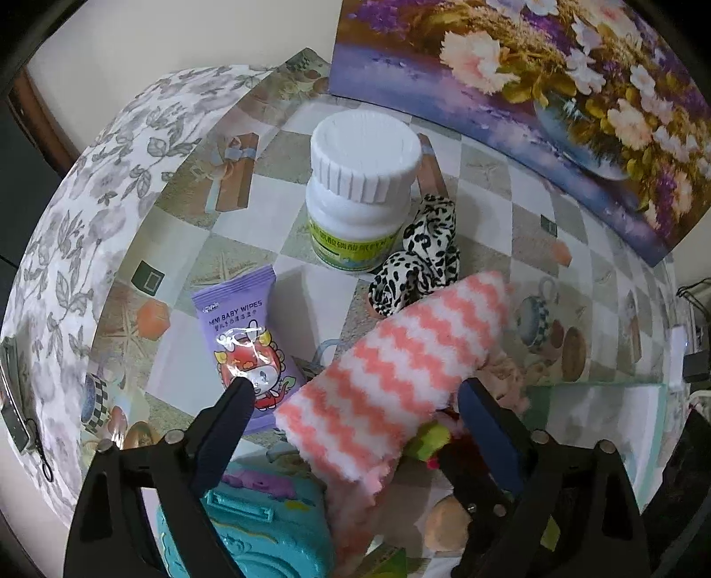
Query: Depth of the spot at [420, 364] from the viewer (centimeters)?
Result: Roughly 12.0 centimeters from the viewpoint.
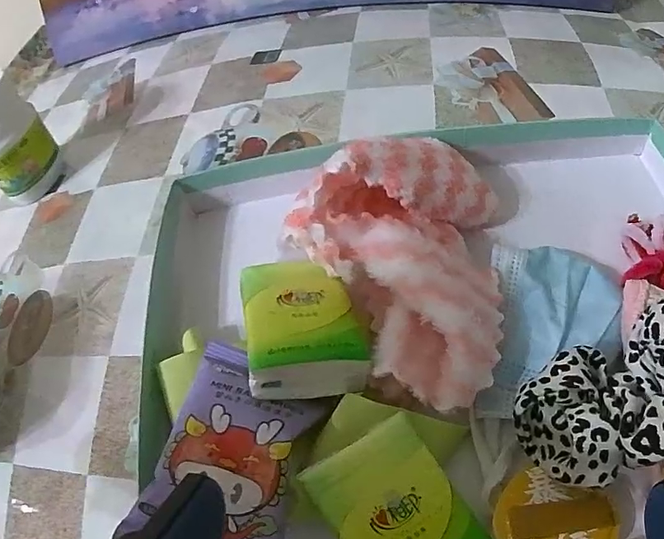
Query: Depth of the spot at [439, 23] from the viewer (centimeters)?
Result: Roughly 38.9 centimeters from the viewpoint.
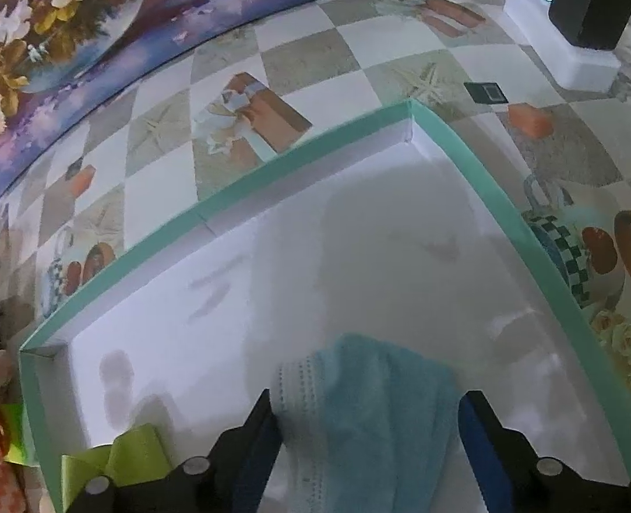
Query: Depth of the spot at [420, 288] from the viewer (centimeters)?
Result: Roughly 15.5 centimeters from the viewpoint.
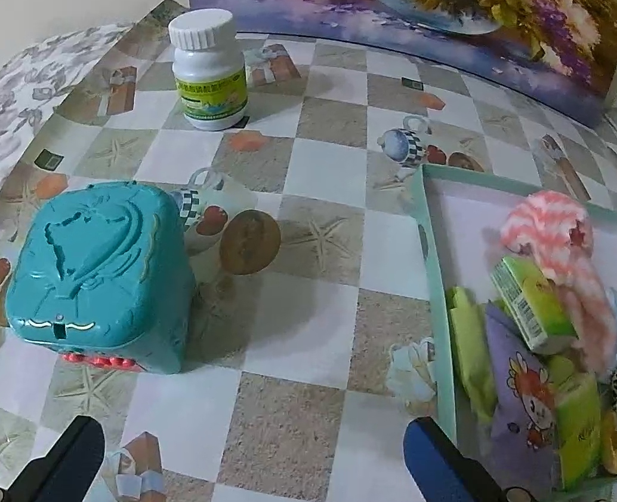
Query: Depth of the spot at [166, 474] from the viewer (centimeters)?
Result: Roughly 16.2 centimeters from the viewpoint.
